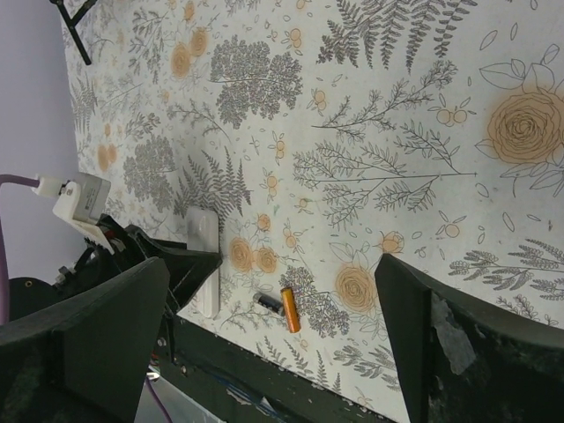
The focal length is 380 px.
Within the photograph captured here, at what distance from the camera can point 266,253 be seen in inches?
15.45

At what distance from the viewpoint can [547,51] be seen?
0.21 metres

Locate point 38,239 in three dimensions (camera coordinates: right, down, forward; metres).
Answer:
(-0.505, 0.057, 0.772)

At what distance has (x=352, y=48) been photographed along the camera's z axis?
0.962ft

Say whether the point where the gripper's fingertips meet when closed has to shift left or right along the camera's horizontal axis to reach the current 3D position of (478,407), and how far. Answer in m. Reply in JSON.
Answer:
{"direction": "right", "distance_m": 0.043}

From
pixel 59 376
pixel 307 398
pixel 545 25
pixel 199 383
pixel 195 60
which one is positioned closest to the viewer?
pixel 59 376

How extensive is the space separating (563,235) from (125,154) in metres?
0.55

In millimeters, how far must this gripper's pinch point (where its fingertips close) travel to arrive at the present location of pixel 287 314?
239

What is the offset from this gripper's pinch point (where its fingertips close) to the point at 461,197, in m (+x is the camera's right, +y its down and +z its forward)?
(0.123, -0.029, 0.106)

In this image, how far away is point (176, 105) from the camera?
0.46 metres

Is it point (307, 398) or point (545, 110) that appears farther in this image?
point (307, 398)

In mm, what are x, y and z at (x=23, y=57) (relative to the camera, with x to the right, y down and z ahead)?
(-501, -298, 724)

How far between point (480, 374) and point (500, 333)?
0.033 feet

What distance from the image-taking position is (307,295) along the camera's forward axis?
0.36 m

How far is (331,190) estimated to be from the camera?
32.5 centimetres

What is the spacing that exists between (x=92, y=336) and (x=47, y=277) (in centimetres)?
84.5

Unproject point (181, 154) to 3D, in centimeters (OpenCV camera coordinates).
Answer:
(-12.6, -7.1, 47.3)

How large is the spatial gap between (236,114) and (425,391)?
33.7cm

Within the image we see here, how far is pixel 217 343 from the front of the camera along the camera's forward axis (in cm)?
47.9

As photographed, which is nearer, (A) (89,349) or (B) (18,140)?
(A) (89,349)

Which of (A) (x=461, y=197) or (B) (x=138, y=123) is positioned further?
(B) (x=138, y=123)

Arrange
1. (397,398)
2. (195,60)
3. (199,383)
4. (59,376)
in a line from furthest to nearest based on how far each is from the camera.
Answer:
(199,383) → (195,60) → (397,398) → (59,376)

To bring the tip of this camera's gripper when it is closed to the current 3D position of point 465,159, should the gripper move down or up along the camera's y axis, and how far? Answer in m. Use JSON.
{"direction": "up", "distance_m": 0.054}

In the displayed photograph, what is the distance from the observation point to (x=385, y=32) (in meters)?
0.27

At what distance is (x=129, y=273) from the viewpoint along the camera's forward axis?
0.12m

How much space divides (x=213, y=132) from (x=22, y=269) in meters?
0.60

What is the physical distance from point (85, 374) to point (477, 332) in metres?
0.08
